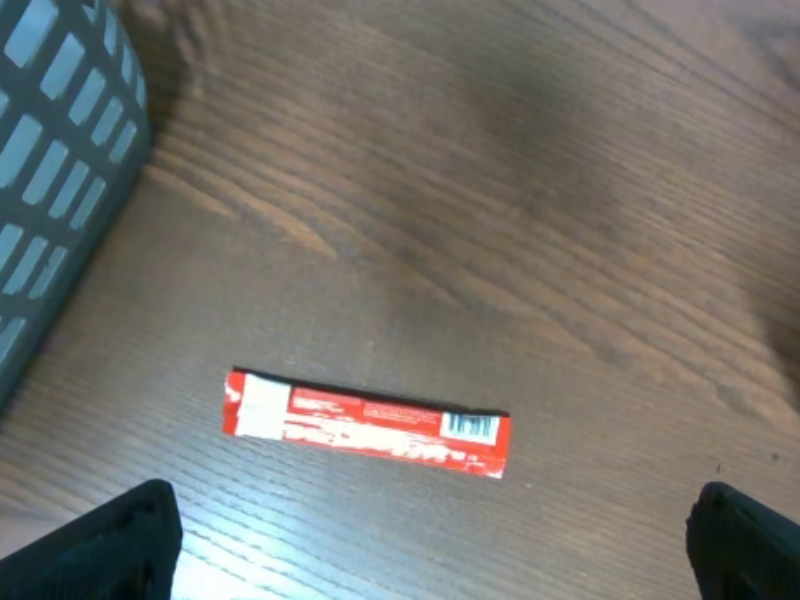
Looking at the wrist feed, should the fingers be moved up or down to point at the grey plastic lattice basket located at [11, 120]?
Answer: Up.
In which direction and by how much should the end effector translate sideways to align with the grey plastic lattice basket?
Answer: Left: 14.5 cm.
Side offset from my fingertips to the thin red foil packet?
Answer: Left: 3.7 cm.
tcp to the grey plastic lattice basket along the approach axis, how far
Answer: About 13.3 cm.
